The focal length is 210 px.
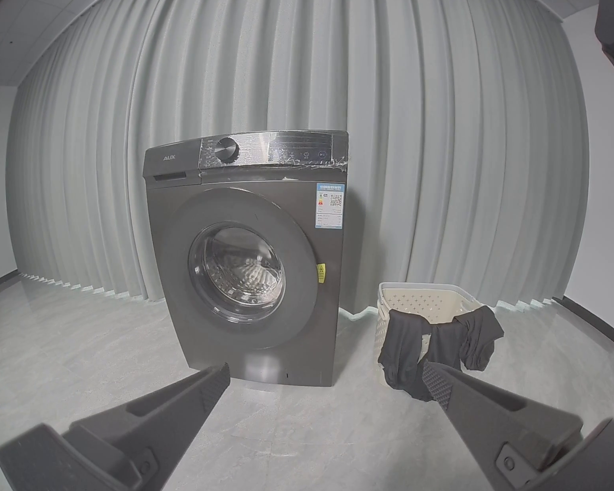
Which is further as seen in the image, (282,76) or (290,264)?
(282,76)

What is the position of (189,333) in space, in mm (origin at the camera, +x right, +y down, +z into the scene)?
(-429, 307, 649)

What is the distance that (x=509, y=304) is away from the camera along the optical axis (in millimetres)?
1084

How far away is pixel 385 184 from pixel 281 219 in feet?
2.554

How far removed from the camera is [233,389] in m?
0.650

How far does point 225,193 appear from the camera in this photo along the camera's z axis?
0.477m

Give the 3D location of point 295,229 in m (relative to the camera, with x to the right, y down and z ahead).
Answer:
(-0.026, -0.037, 0.475)

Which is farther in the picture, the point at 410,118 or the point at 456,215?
the point at 456,215

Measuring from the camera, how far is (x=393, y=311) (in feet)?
1.868

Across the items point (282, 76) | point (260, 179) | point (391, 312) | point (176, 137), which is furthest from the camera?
point (176, 137)

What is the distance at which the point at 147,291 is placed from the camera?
3.904 feet

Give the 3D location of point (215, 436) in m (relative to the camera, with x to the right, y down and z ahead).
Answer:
(-0.299, 0.586, 0.456)

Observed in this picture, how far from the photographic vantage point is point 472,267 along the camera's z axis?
1.052 meters

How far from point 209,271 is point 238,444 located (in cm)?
56.1

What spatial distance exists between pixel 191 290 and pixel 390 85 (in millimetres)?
1297

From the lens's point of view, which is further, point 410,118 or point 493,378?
point 410,118

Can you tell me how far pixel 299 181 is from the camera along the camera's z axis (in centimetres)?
48.4

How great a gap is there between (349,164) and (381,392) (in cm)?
103.3

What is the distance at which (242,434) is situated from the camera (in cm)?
47.5

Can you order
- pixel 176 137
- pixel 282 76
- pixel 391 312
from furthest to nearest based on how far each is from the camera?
1. pixel 176 137
2. pixel 282 76
3. pixel 391 312

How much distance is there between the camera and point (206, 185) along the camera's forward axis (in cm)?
50.8

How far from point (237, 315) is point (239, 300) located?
0.213 ft

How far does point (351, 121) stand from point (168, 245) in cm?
97.0
